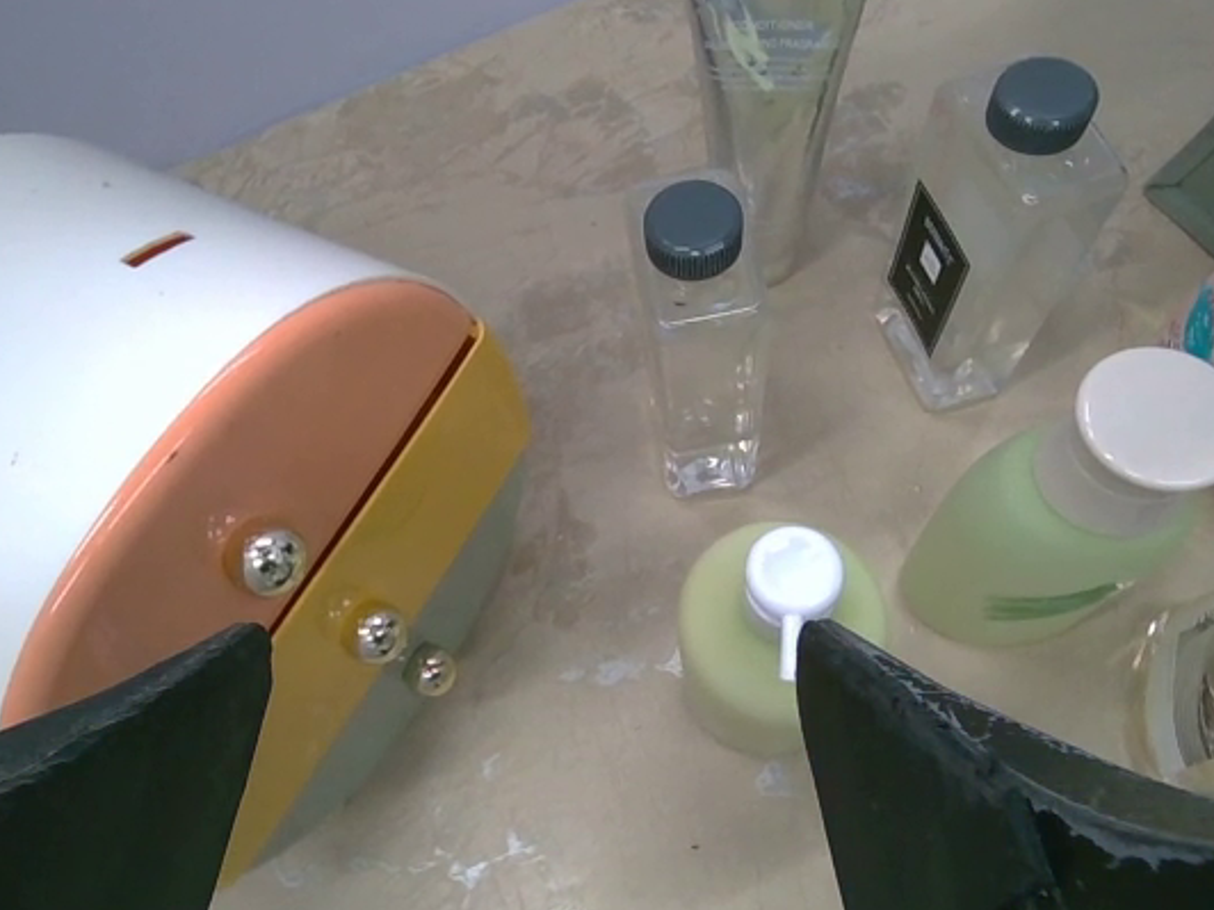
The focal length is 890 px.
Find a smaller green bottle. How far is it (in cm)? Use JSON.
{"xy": [1082, 502], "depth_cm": 28.5}
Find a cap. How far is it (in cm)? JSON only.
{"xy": [1041, 103], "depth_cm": 31.4}
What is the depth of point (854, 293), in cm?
50.2
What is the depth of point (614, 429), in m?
0.49
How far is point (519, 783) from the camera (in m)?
0.42
